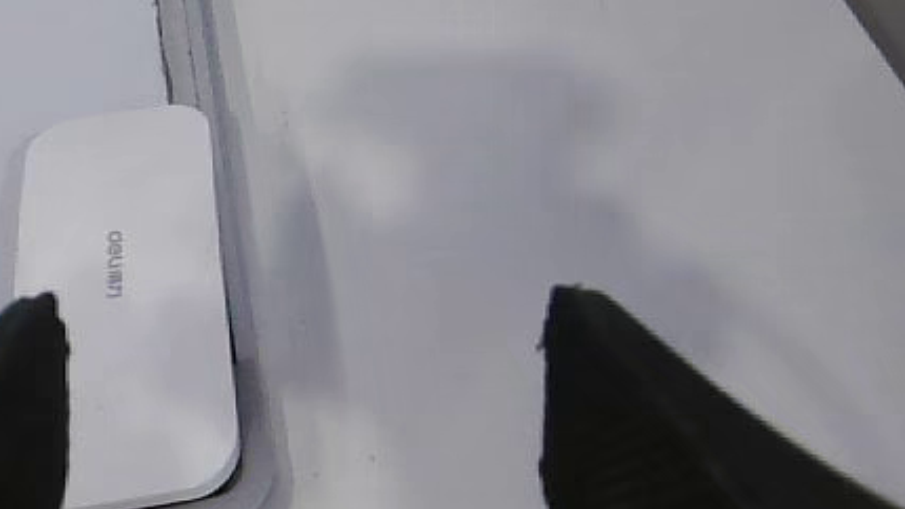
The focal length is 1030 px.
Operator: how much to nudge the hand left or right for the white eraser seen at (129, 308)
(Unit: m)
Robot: Left 0.047 m
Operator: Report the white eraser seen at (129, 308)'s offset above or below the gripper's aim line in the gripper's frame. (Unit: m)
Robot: Down 0.094 m
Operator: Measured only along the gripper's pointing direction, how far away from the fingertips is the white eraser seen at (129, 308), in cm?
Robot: Approximately 15.3 cm
